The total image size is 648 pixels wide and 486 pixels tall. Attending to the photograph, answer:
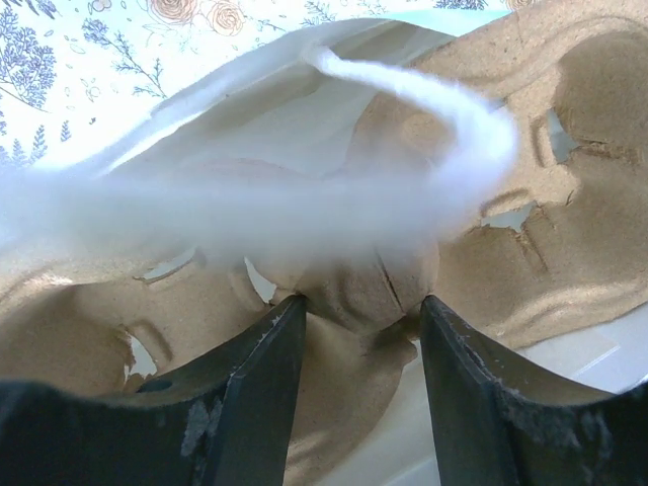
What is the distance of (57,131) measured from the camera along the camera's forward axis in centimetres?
35.0

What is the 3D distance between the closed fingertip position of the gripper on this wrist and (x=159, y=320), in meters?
0.068

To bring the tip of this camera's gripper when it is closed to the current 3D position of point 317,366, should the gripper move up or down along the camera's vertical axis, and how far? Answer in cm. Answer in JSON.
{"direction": "down", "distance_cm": 1.9}

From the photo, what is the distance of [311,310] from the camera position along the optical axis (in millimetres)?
137

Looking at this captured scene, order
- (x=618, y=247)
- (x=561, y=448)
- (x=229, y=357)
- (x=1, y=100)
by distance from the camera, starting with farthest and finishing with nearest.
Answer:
(x=1, y=100)
(x=618, y=247)
(x=229, y=357)
(x=561, y=448)

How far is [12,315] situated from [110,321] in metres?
0.031

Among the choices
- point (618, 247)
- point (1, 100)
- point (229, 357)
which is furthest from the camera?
point (1, 100)

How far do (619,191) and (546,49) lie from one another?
5.3cm

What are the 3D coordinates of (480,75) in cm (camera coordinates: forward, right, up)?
(11.1, 4.1, 4.4)

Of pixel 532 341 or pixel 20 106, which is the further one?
pixel 20 106

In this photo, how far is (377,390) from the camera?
134 mm

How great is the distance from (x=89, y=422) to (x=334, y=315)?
0.092 meters

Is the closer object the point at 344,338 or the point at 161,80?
the point at 344,338

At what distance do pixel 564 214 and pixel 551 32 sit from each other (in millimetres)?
61

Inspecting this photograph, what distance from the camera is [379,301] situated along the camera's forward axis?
0.127 m

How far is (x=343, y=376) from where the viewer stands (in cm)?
13.7

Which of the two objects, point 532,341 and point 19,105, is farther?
point 19,105

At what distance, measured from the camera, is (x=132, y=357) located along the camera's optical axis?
153mm

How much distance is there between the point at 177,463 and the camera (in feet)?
0.186

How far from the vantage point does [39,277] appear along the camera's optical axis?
0.393 ft

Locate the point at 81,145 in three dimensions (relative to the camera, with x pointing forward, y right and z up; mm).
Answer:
(353, -185, 75)

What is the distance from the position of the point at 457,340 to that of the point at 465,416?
0.021 meters

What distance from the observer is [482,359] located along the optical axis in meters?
0.086

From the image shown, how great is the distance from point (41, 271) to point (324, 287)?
73 mm

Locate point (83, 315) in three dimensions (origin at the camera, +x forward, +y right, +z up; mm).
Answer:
(138, -72, -22)

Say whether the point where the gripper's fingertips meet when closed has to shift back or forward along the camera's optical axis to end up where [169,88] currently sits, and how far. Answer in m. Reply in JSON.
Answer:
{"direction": "forward", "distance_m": 0.204}

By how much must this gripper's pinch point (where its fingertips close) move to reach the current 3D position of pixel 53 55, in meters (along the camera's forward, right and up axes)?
(0.196, -0.213, 0.160)
